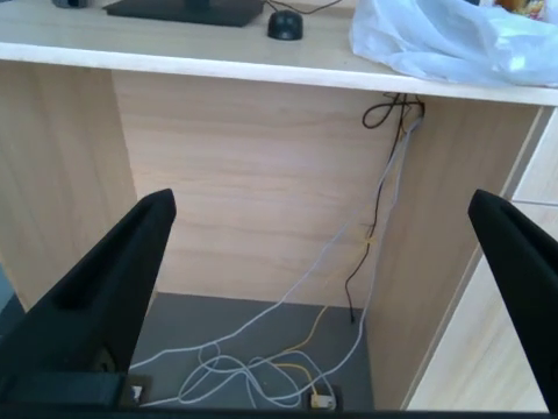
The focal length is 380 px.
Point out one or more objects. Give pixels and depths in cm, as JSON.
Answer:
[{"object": "desk", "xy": [158, 57], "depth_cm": 45.6}]

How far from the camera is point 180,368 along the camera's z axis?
1.151 metres

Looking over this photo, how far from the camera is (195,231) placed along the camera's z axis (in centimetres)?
119.8

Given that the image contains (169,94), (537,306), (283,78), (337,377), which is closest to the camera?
(537,306)

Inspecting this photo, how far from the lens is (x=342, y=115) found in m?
0.925

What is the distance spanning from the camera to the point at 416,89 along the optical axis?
1.410 feet

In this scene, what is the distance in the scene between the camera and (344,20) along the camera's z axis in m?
0.670

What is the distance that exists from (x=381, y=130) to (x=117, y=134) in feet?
2.186

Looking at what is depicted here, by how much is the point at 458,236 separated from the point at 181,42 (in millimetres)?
521

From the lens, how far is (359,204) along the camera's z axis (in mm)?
1063

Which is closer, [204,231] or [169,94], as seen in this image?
[169,94]

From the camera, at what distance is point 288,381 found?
112.1cm

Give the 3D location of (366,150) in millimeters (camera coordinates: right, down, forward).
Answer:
(228, -150, 970)

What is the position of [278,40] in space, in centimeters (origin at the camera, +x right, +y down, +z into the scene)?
(0.0, -23.9, 53.9)

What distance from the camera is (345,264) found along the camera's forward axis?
1.206 m

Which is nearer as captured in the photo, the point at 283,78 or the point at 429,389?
the point at 283,78

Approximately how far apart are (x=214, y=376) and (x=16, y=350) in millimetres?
1174

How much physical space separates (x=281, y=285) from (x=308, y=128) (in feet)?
1.926
